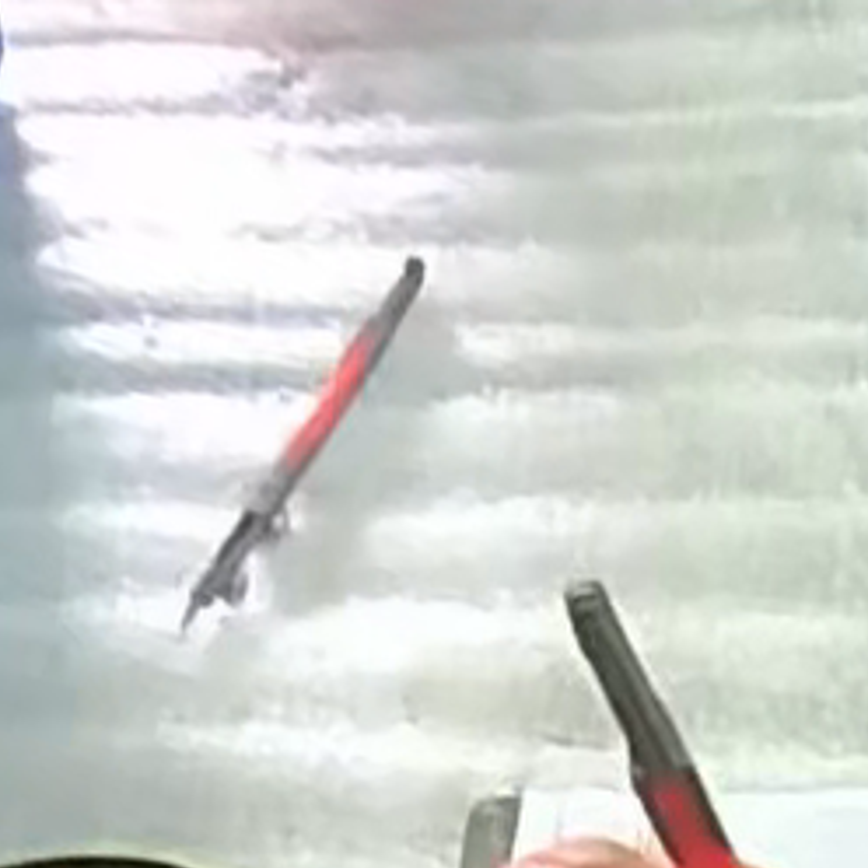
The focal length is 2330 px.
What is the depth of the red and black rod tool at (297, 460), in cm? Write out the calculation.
Edges: (420, 255), (189, 628)
Actual size parallel to the image plane ≈ 8.7 cm
Size in the image = sqrt((420 - 189)^2 + (628 - 255)^2) = 439 px
Depth = focal length * actual size / size in the image = 2330 * 8.7 / 439 = 46.2 cm
